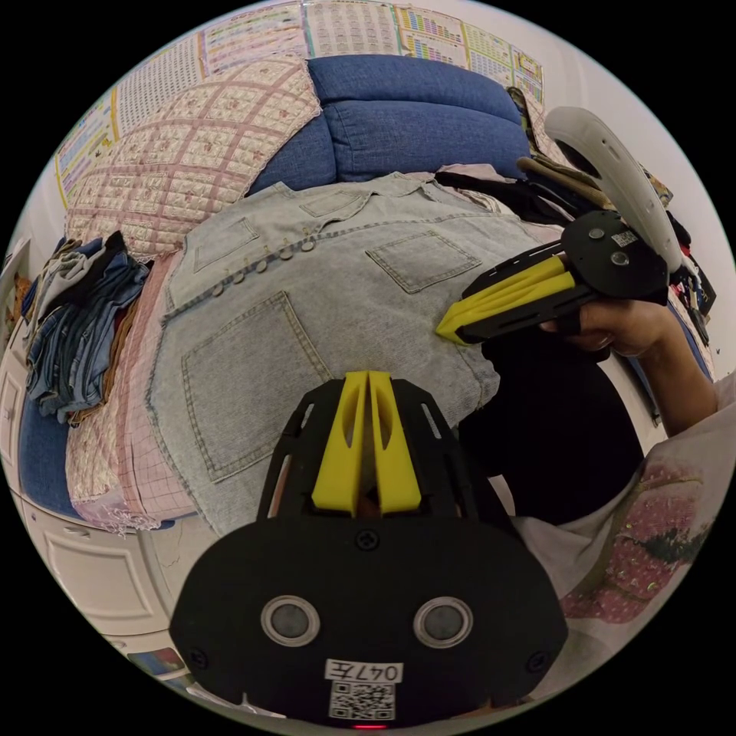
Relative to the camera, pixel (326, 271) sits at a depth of 16.1 inches.
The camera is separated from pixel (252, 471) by 9.7 inches.
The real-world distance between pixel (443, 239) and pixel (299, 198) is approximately 25.9 inches.
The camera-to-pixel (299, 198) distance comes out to 26.8 inches.
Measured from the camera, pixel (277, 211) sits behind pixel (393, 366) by 12.5 inches.
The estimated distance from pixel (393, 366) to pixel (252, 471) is 9.7 inches.
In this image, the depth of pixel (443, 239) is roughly 17.6 inches.
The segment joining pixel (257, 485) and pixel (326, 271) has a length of 15.7 inches.
